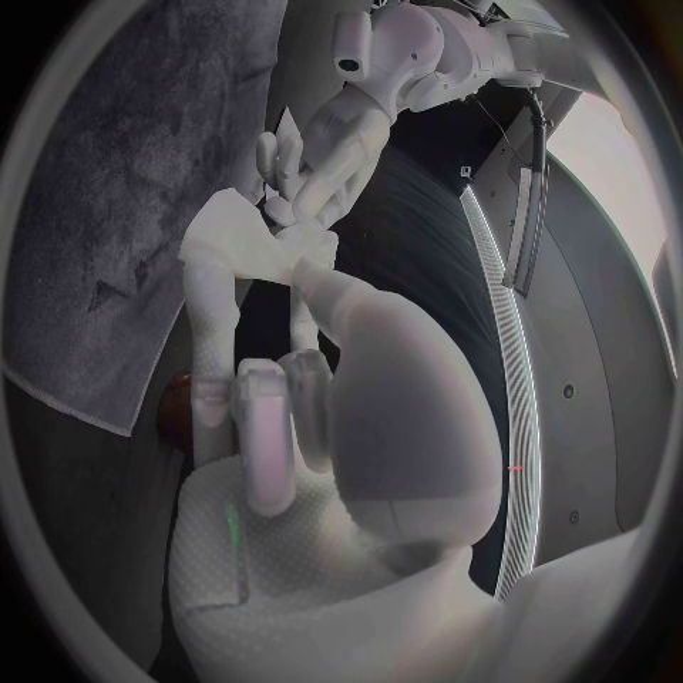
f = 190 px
[request] Is the point at (170, 355) at less than 3.6in from the camera? True or false?
[reply] false
[request] Is the point at (175, 370) at less than 6in from the camera? True or false?
[reply] false
[request] Is the point at (189, 216) at less than 3in from the camera? True or false?
[reply] false
[request] Is the point at (420, 293) at less than 70in from the camera? True or false?
[reply] true
[request] Is the point at (410, 289) at less than 70in from the camera? True or false?
[reply] true
[request] Is the point at (441, 302) at less than 70in from the camera? True or false?
[reply] true
